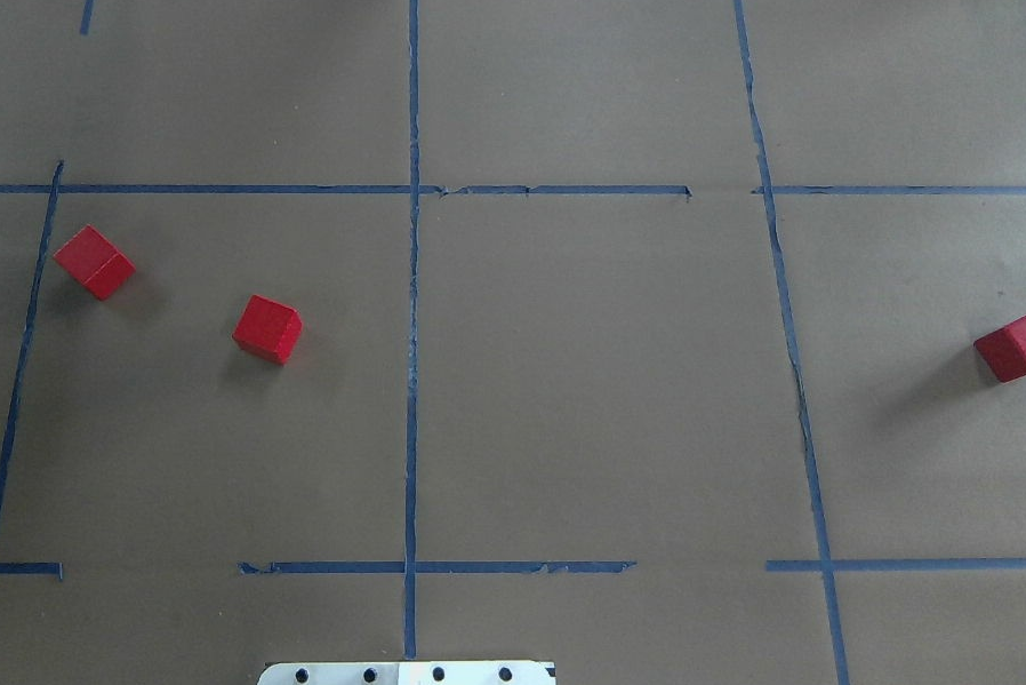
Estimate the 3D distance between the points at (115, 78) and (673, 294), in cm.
68.8
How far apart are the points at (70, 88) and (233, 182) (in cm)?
23.6
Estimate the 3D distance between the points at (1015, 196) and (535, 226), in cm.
54.3
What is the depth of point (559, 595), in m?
0.75
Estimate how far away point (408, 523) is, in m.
0.77
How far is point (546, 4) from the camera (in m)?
0.99
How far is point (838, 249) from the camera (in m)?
0.88
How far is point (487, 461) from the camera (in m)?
0.79
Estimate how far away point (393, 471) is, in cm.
78.9
